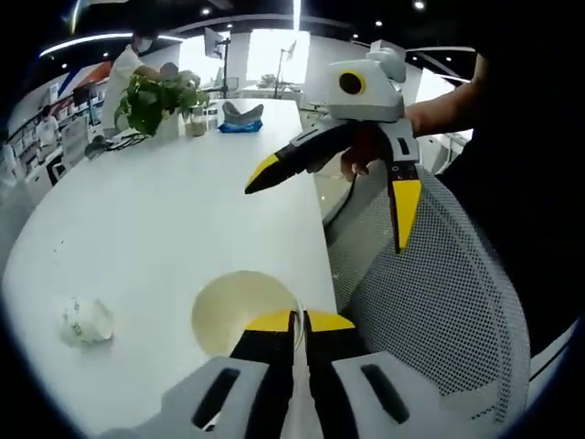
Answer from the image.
Input: What's the camera's distance to point x=414, y=286?
[1] 1.2 in [2] 2.3 in [3] 8.0 in [4] 4.3 in
Output: [3] 8.0 in
Input: I'd like the distance from the camera to point x=381, y=251.
[1] 23.2 in [2] 10.8 in
Output: [2] 10.8 in
Input: Any idea how far point x=445, y=284 is from point x=267, y=230?
[1] 5.6 in [2] 10.7 in
Output: [2] 10.7 in
Input: distance point x=345, y=271 and point x=414, y=286
[1] 3.3 in [2] 5.1 in
Output: [2] 5.1 in
Input: dist point x=381, y=251 to point x=251, y=61?
[1] 132.1 in [2] 77.1 in [3] 226.6 in
Output: [3] 226.6 in
Input: From this vantage point, how far off is point x=251, y=61?
[1] 151.0 in [2] 68.7 in [3] 101.8 in
Output: [1] 151.0 in
Input: Judge whether point x=267, y=230 lies more than 6 in away from the camera.
[1] Yes [2] No
Output: [1] Yes
